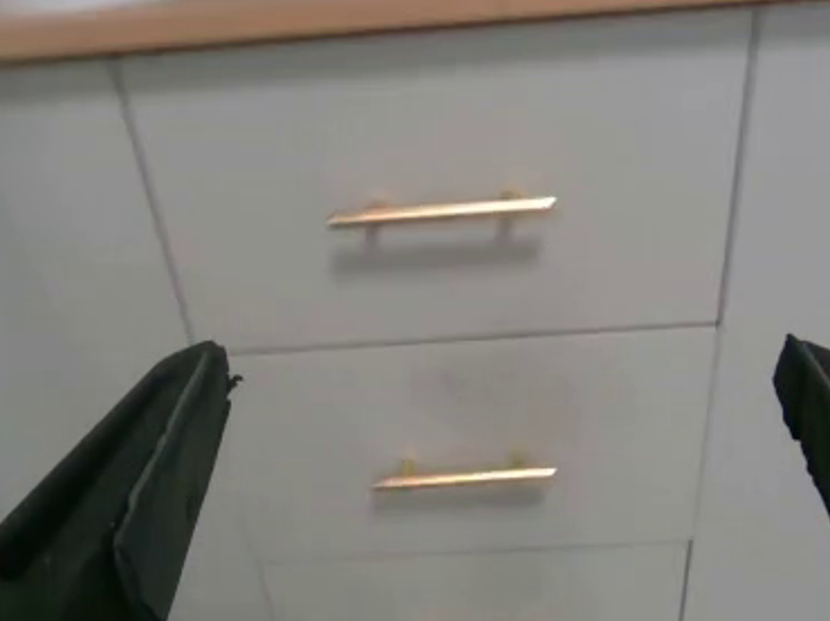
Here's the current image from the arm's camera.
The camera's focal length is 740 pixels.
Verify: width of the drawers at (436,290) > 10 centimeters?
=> Yes.
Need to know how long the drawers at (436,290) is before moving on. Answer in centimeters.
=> Around 41.6 centimeters.
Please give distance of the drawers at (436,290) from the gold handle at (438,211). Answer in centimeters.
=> Around 7.5 centimeters.
